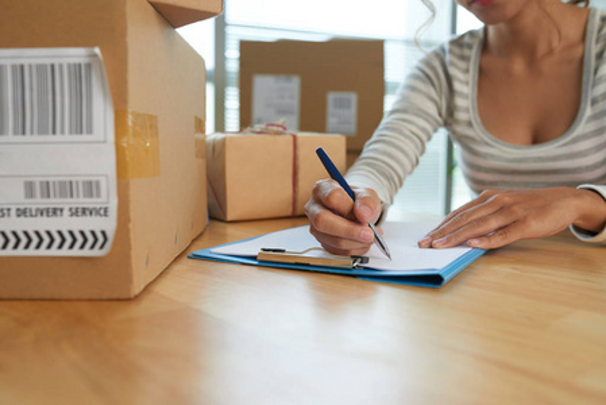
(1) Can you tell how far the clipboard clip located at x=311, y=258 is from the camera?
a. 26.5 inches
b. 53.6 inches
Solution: a
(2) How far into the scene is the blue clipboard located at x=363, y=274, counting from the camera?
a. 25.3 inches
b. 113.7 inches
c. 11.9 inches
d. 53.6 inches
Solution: a
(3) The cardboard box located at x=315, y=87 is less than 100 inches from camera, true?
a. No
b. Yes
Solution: b
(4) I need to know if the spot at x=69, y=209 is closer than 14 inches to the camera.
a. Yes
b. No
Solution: b
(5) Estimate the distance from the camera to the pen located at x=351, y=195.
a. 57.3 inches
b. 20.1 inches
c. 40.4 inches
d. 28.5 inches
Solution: d
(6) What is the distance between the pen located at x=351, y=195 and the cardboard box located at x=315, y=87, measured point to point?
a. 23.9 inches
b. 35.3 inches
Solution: a
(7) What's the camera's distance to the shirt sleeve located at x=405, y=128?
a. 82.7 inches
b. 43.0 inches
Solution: b
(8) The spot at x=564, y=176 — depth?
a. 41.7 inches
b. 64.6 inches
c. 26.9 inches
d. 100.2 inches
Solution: a
